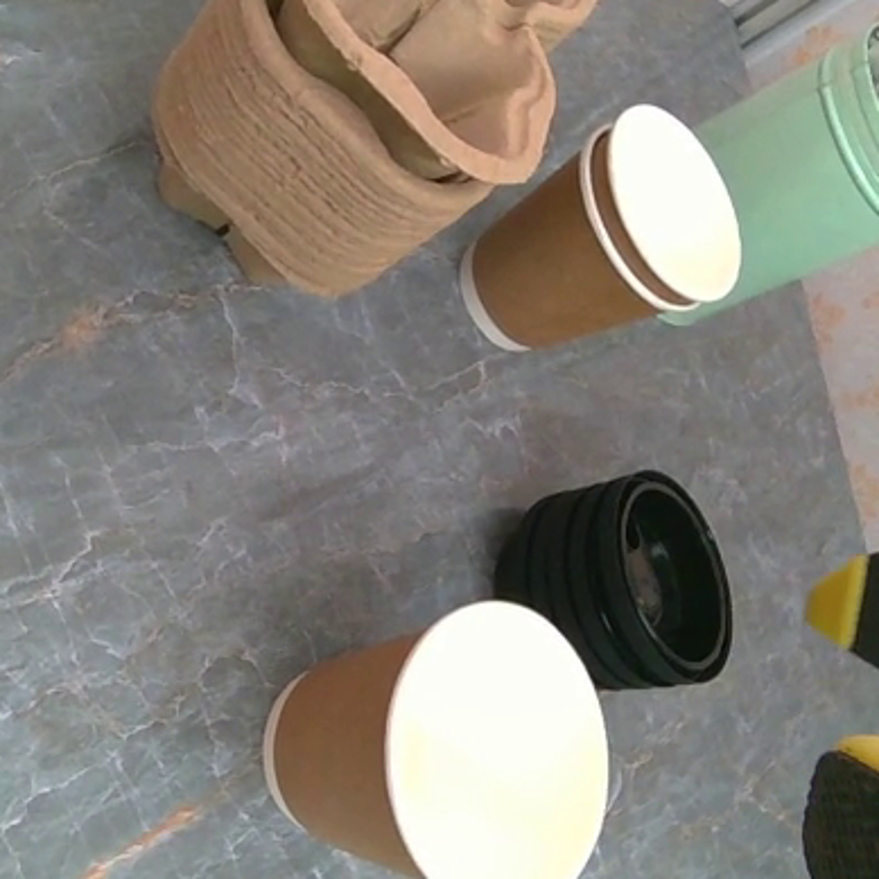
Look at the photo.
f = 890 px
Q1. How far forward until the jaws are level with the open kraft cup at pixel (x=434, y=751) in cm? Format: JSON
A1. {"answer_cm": 11.4}

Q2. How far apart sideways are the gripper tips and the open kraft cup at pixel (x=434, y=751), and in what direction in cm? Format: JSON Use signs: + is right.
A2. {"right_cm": 1.6}

